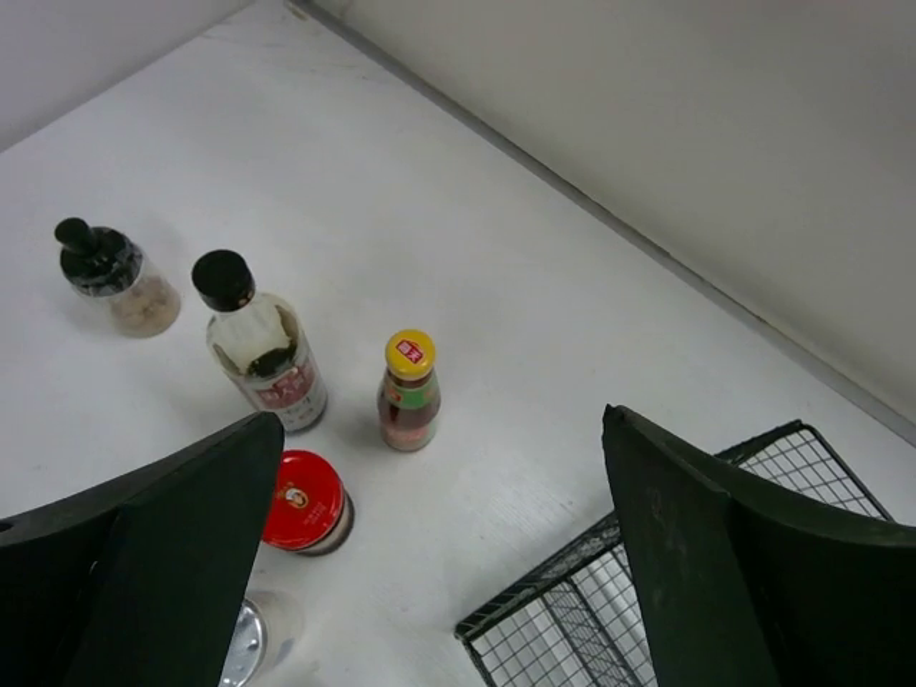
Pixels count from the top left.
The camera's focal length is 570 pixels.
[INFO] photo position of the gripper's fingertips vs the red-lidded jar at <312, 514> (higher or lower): Higher.
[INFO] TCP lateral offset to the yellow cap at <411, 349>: Left 2.6cm.
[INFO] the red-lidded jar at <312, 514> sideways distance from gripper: Left 9.3cm.
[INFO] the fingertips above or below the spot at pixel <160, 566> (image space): Above.
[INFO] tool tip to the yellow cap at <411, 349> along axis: 15.6cm.
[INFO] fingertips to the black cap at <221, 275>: 21.8cm.
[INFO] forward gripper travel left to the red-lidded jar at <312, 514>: 7.6cm.
